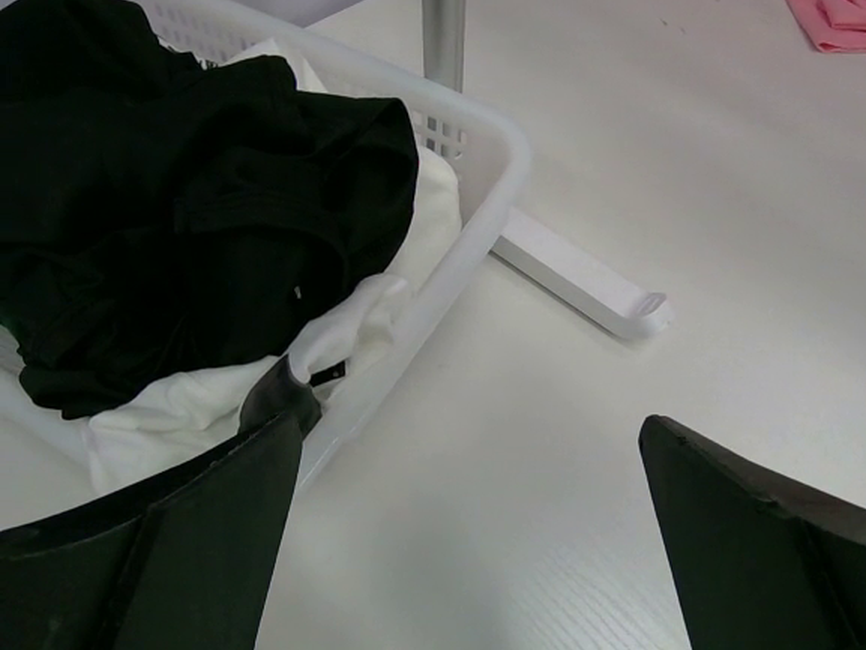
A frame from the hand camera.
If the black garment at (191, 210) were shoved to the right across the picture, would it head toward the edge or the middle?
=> the middle
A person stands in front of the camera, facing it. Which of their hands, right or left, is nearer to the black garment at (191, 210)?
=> right
